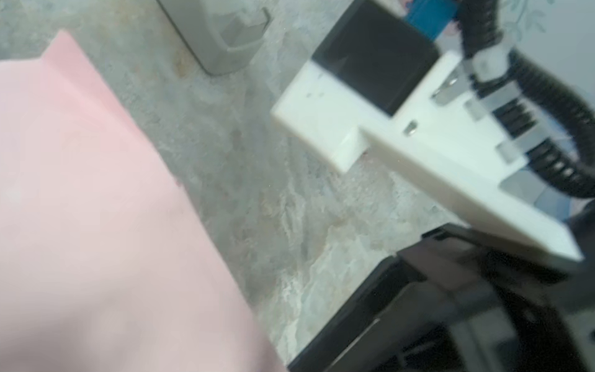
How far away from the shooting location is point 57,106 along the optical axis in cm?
13.1

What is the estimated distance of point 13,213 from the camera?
11.6cm

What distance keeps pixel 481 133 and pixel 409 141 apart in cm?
2.6

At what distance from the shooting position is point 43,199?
0.401 ft

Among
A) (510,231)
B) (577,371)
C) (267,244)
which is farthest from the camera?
(267,244)

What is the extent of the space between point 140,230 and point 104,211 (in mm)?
14

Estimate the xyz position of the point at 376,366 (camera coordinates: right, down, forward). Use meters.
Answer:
(0.019, 0.045, 0.119)

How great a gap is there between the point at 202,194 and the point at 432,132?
0.515ft

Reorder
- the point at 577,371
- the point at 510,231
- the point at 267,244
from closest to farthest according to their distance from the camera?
the point at 577,371, the point at 510,231, the point at 267,244

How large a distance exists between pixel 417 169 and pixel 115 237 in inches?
3.86

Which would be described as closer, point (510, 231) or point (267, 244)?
point (510, 231)

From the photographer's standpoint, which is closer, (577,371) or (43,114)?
(577,371)

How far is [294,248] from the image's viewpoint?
0.953ft

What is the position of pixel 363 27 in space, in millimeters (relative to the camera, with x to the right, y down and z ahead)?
(18, -44, 129)

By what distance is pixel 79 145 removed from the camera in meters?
0.132

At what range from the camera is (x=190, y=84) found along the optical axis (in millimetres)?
282

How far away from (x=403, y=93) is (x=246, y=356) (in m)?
0.097

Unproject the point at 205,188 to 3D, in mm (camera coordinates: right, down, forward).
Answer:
(-59, 2, 258)

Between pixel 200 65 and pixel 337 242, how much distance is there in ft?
0.517

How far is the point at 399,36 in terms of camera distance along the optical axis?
130 mm

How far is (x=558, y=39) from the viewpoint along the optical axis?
559mm

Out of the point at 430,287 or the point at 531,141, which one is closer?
the point at 430,287

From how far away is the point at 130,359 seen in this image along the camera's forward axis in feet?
0.425
